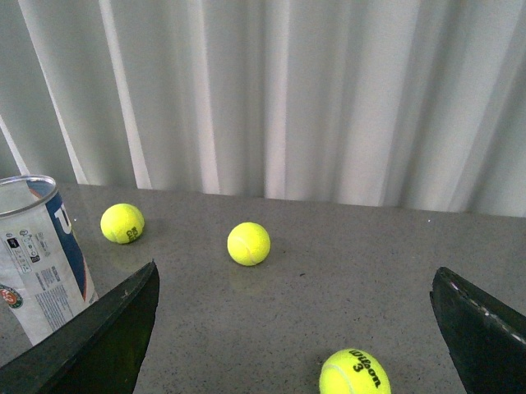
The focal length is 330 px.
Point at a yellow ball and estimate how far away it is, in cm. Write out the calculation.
Location: (351, 371)
Edges: (321, 371), (385, 371)
Apparent size = 385 - 321 = 64 px
Real size ~ 6.2 cm
Distance from the camera = focal length * real size / apparent size = 330 * 6.2 / 64 = 32.0 cm
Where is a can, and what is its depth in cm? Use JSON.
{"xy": [46, 283], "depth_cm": 30.9}
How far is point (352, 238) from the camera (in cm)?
60.1
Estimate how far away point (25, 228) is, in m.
0.280
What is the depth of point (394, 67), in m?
0.553
